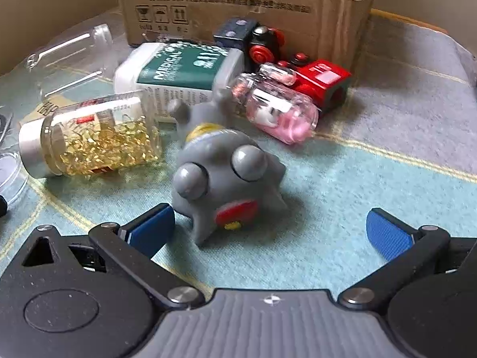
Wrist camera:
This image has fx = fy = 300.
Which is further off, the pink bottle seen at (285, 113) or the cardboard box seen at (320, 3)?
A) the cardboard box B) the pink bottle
A

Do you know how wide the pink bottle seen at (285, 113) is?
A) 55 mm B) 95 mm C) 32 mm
C

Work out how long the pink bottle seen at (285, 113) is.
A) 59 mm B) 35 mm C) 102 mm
A

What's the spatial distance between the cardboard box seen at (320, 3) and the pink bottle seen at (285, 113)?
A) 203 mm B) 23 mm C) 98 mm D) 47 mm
C

